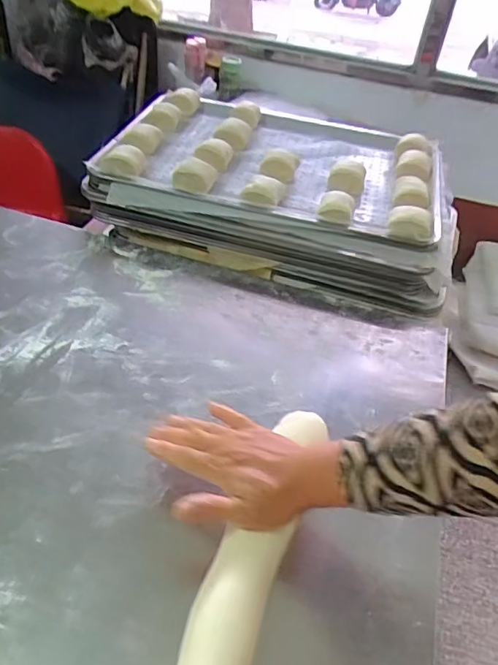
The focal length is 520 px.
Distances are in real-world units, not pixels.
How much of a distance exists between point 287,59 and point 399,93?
0.487 metres

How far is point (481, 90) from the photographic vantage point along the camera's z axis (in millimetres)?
1802

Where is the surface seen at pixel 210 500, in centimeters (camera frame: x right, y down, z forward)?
(-3.3, 14.4, 44.3)

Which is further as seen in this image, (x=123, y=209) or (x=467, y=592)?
(x=467, y=592)

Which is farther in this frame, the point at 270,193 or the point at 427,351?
the point at 270,193

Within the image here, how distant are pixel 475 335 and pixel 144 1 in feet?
5.577

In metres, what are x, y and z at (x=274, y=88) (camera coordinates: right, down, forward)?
(0.110, -1.062, 2.264)

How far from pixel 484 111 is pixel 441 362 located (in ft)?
4.988

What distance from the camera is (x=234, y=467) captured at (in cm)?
46.9

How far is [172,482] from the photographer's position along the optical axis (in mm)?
534

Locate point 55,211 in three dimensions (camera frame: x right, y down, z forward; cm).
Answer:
(-66.2, -41.4, 178.1)

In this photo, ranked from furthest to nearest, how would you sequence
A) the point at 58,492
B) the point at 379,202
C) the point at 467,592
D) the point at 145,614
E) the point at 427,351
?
the point at 467,592 → the point at 379,202 → the point at 427,351 → the point at 58,492 → the point at 145,614

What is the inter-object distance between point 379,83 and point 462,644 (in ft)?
5.736

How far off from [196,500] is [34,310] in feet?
1.317

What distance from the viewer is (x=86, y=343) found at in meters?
0.668

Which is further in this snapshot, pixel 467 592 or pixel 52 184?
pixel 52 184

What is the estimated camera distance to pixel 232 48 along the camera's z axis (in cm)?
212.2

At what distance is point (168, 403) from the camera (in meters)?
0.610

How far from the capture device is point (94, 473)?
21.09 inches

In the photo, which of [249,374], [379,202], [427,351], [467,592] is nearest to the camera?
[249,374]

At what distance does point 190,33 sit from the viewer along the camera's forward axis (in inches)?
79.26

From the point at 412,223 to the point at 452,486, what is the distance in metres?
0.519

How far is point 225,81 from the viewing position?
6.380 feet
